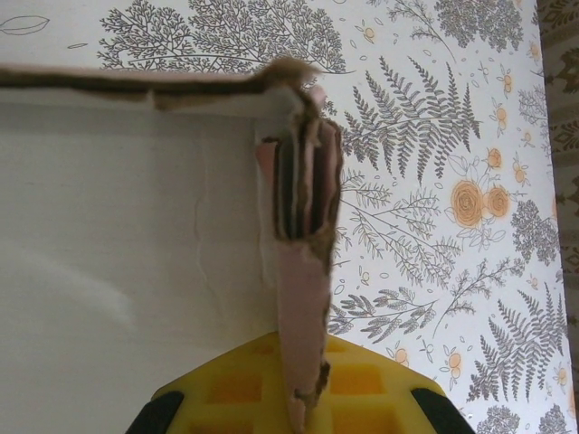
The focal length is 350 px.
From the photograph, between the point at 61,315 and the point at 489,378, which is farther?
the point at 489,378

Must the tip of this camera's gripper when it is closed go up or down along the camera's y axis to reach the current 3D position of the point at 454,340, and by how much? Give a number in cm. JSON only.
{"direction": "down", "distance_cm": 6.5}

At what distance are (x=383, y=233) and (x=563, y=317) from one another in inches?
9.69

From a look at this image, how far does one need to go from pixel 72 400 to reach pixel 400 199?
229 mm

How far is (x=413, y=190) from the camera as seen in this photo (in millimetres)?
273

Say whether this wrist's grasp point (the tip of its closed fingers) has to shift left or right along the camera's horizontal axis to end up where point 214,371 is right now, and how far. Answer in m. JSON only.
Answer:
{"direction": "left", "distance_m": 0.017}

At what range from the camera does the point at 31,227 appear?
5.41 inches

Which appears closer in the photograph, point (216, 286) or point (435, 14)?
point (216, 286)

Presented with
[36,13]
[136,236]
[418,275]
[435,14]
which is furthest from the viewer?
[435,14]

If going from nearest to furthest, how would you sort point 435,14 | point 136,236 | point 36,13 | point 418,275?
point 136,236 < point 36,13 < point 418,275 < point 435,14

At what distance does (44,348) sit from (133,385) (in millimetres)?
37

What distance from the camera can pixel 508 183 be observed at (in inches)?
12.85

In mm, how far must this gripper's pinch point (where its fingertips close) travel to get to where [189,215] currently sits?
66

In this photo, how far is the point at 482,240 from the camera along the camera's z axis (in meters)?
0.305

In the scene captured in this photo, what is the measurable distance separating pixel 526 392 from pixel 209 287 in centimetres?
33.8

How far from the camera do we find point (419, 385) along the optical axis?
6.4 cm

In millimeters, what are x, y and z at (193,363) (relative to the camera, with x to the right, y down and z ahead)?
(-40, 59, 141)

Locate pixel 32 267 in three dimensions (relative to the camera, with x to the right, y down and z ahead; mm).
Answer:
(-103, 20, 138)

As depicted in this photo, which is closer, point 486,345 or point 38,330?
point 38,330

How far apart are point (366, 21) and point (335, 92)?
0.220 feet

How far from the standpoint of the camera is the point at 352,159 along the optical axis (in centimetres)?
24.9

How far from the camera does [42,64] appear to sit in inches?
6.50

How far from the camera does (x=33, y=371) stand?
138 mm

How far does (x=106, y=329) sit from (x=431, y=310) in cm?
23.0

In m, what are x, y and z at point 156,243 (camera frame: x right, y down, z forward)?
(-0.051, 0.010, 0.132)

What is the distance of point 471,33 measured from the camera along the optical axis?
0.315 meters

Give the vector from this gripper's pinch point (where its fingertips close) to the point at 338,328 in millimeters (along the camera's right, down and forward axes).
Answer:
(30, 40, 144)
